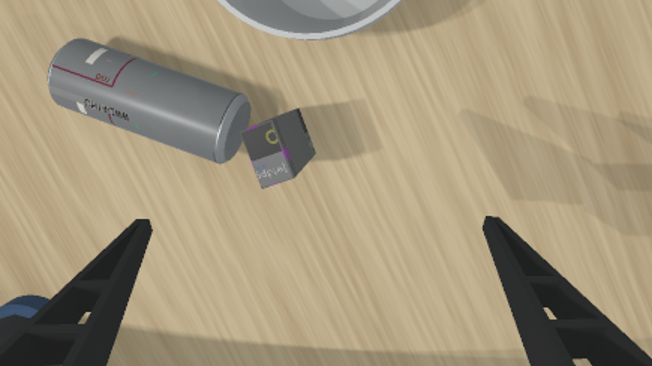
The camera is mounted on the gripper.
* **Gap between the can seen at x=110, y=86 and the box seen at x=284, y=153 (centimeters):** 1.6
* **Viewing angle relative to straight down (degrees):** 17
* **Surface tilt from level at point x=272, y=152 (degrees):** 0
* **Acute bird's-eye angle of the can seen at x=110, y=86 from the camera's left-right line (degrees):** 18
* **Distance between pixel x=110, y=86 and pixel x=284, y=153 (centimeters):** 13.4
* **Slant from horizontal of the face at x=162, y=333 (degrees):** 0
